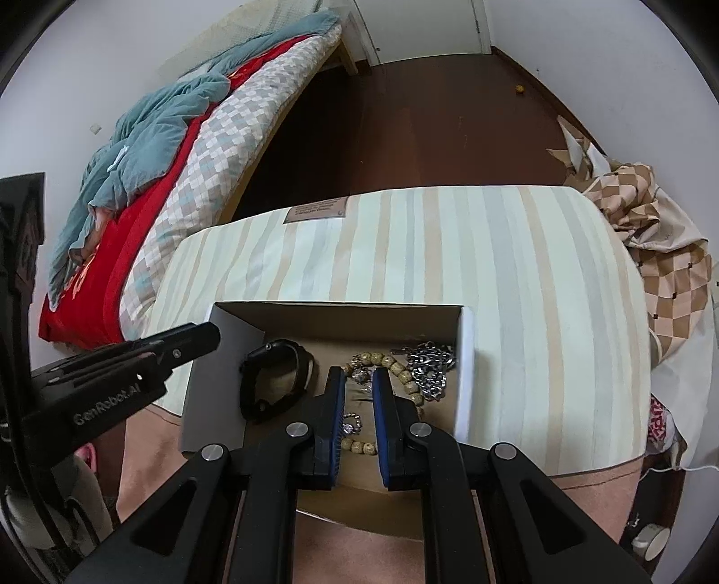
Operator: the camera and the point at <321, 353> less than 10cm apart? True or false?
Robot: false
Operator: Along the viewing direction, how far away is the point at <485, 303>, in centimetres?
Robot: Close to 19.6cm.
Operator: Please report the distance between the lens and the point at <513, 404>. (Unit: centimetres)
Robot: It's roughly 16.1cm from the lens.
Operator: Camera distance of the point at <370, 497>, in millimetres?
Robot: Roughly 156mm.
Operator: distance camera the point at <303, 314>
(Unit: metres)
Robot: 0.178m from the camera.
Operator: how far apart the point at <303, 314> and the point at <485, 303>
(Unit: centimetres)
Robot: Somewhere around 13.4cm.
